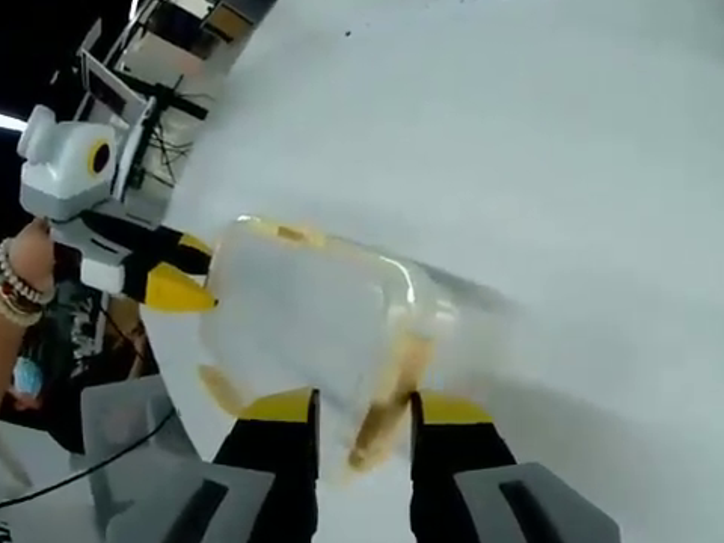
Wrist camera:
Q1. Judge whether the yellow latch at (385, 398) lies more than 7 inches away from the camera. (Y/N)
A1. N

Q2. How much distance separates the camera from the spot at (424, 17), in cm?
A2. 24.5 centimeters

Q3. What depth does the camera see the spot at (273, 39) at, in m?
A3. 0.514 meters

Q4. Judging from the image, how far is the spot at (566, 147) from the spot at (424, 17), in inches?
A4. 8.5 inches

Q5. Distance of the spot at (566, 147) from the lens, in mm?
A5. 148 millimeters

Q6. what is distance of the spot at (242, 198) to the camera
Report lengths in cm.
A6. 38.4 centimeters

